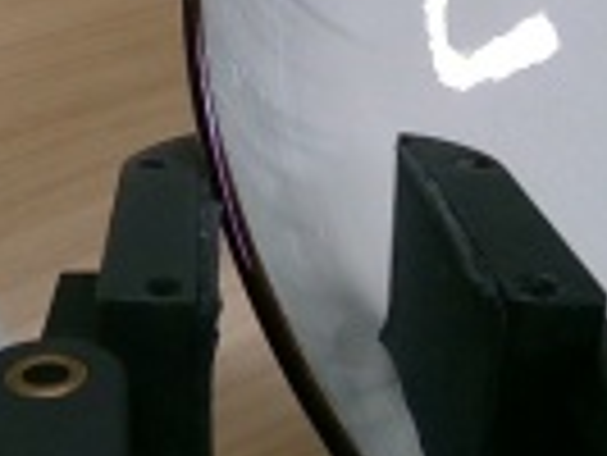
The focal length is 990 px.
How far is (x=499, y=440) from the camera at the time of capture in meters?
0.078

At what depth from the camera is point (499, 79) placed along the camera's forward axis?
163 millimetres

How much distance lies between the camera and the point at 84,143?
244 millimetres

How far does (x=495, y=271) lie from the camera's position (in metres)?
0.078

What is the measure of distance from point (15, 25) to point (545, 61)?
15.2 cm

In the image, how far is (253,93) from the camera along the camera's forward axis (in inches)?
4.56

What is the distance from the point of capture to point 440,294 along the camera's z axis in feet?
0.285

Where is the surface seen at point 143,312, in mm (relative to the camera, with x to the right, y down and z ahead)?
(-12, 6, 74)

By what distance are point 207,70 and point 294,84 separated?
2.9 cm

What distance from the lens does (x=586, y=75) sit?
6.62 inches

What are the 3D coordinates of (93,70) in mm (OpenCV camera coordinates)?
(-56, -42, 259)

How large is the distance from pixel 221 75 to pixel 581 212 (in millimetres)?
74

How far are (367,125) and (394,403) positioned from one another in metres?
0.049

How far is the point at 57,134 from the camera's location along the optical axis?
0.243 meters

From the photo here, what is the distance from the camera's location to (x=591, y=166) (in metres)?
0.162

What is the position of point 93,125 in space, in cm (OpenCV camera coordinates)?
(-5.4, -2.6, 24.8)

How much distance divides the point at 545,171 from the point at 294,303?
0.225 feet
